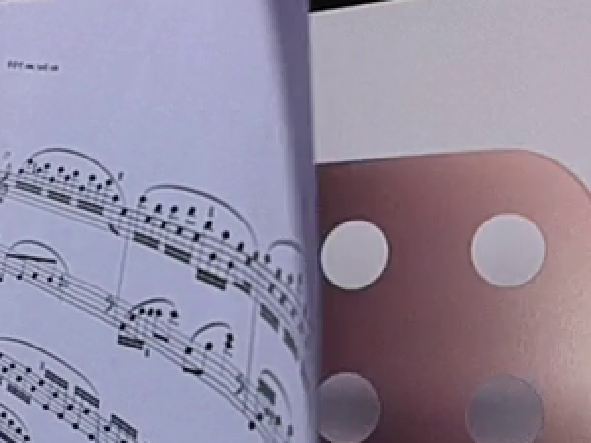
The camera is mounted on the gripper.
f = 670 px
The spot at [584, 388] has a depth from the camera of 0.149m.
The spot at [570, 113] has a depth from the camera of 0.497m.
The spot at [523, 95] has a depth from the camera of 0.515m.
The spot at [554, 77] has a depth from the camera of 0.506m.
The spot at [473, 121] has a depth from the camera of 0.528m.
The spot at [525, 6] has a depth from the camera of 0.527m.
